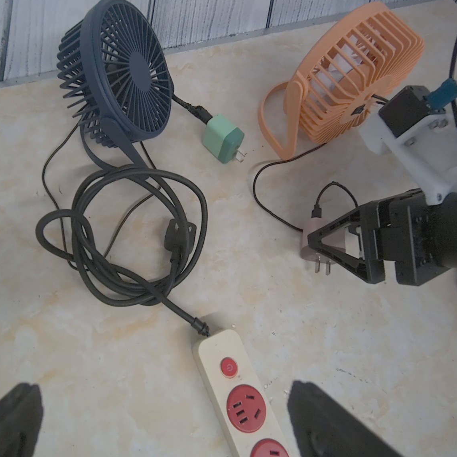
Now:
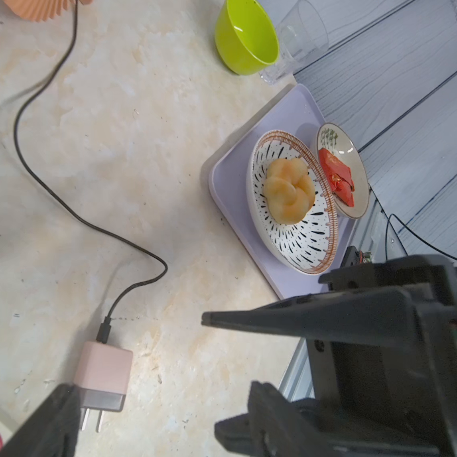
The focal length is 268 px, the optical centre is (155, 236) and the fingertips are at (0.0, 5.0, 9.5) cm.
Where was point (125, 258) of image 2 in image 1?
[361, 324]
